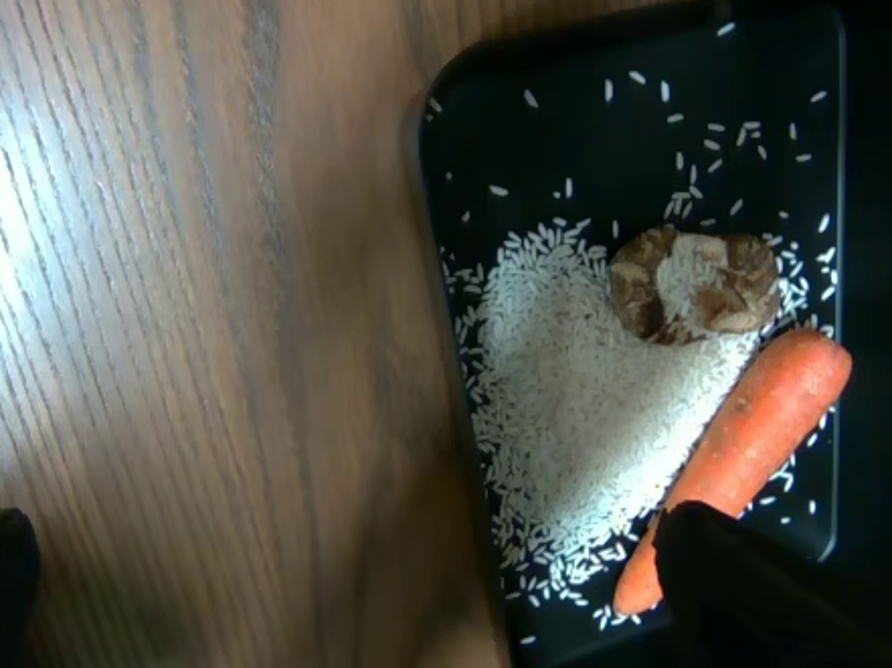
- Along the direction of approach, how far does the carrot lie ahead of the tips (millimeters)? Format: JSON
- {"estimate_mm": 132}
- Side offset from my fingertips to the carrot (millimeters)? Format: JSON Positive means right.
- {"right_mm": 163}
